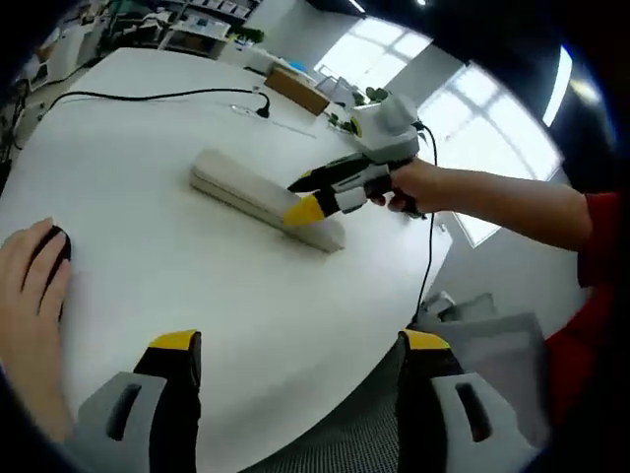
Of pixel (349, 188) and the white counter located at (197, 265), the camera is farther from pixel (349, 188).
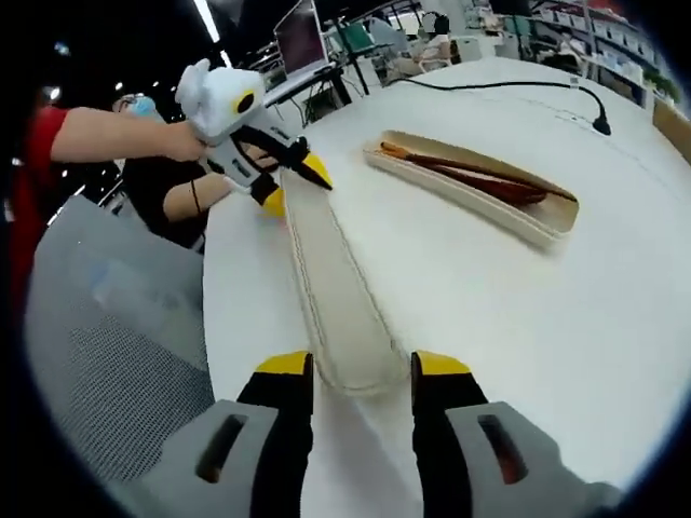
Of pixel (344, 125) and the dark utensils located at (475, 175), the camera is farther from pixel (344, 125).
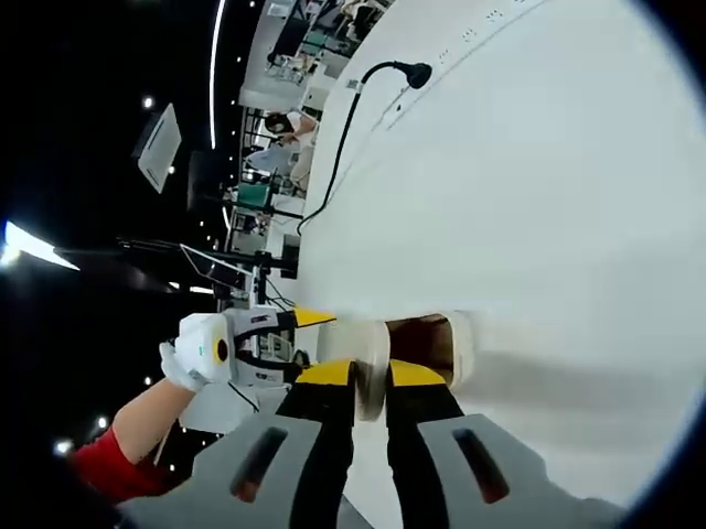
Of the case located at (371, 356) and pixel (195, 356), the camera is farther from pixel (195, 356).
